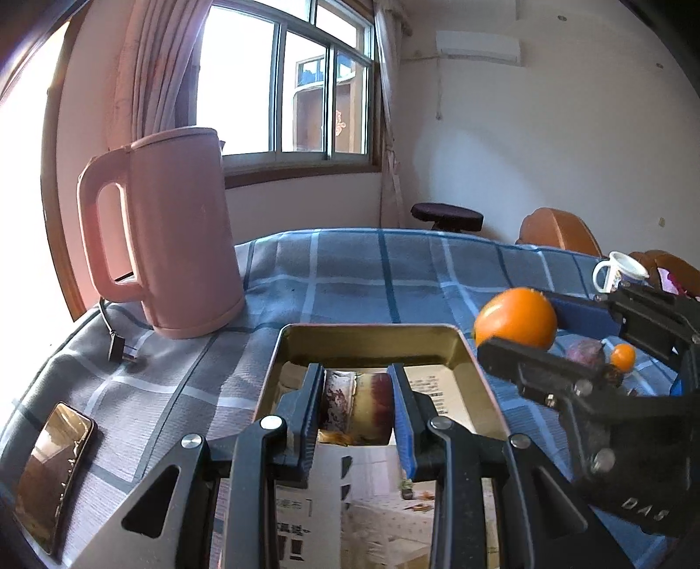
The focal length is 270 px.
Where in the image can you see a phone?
(51,468)

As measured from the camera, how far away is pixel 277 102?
111.9cm

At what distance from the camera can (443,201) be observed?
240.8 cm

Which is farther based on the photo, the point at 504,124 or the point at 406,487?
the point at 504,124

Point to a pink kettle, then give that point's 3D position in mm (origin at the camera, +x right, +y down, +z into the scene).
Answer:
[171,235], at (-184, -68, 224)

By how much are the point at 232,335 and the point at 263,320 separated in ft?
0.137

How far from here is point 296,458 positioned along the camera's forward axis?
67 millimetres

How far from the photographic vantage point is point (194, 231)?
24.1 centimetres

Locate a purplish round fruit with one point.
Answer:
[583,352]

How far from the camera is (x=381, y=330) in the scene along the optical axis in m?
0.222

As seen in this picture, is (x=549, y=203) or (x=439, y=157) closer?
(x=549, y=203)

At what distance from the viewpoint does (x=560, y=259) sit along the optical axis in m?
0.408

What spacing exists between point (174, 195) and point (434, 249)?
1.198 feet

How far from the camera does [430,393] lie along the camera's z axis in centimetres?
20.9

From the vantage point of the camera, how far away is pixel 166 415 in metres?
0.165

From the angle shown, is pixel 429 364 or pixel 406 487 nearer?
pixel 406 487

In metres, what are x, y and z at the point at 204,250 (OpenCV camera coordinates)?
(-0.161, -0.056, 0.257)

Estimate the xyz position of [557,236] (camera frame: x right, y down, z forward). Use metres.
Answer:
(1.094, -0.351, 1.101)

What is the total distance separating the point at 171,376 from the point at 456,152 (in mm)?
2678

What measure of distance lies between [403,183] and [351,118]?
2.929ft

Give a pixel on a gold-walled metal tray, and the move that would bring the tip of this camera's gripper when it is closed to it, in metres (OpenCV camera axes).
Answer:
[366, 342], offset (0.012, 0.000, 0.098)
